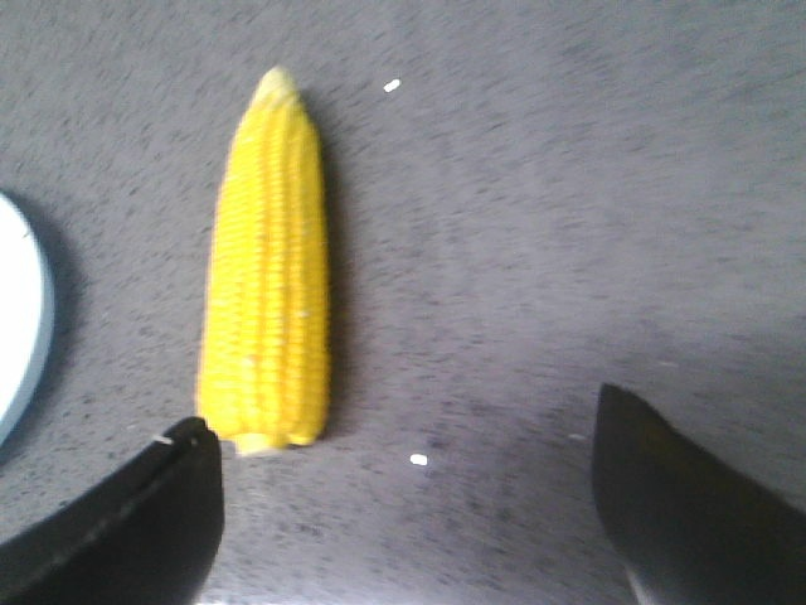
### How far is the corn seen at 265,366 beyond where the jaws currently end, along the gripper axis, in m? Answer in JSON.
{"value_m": 0.109}

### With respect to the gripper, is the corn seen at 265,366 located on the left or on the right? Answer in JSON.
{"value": "left"}

